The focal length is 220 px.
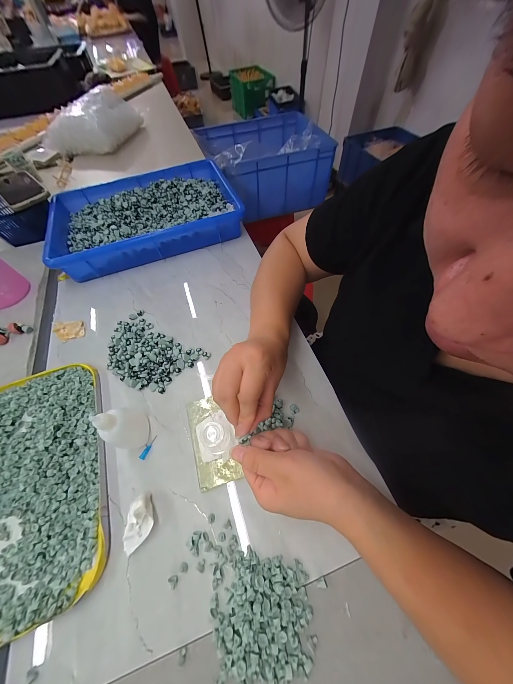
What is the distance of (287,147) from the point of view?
93.5 cm

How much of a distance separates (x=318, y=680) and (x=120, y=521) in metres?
0.232

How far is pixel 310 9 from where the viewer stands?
1644 millimetres

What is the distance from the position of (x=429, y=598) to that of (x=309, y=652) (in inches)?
4.94

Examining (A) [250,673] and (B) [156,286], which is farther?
(B) [156,286]

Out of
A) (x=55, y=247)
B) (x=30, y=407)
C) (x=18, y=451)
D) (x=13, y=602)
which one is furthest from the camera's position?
(x=55, y=247)

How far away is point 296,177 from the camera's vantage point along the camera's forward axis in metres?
0.907

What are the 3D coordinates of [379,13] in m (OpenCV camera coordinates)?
(0.776, -2.068, 1.404)

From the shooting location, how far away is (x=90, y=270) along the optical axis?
0.421m

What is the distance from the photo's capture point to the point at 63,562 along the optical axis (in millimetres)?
230

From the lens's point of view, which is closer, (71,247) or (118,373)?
(118,373)

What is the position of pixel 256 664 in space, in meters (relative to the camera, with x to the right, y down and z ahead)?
(0.000, 0.277, 0.192)

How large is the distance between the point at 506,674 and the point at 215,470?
0.826ft

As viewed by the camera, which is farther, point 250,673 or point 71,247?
point 71,247

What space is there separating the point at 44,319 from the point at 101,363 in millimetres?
161

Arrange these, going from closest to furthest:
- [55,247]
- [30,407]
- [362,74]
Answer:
[30,407], [55,247], [362,74]

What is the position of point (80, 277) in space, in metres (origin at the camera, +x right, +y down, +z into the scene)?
(-0.336, -0.124, 0.426)

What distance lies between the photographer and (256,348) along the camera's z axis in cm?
21.5

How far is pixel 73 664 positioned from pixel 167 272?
0.491m

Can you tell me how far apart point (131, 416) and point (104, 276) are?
0.320 metres

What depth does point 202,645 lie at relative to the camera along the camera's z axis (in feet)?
0.666

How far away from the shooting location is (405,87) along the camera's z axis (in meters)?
1.393

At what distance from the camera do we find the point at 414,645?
199 millimetres
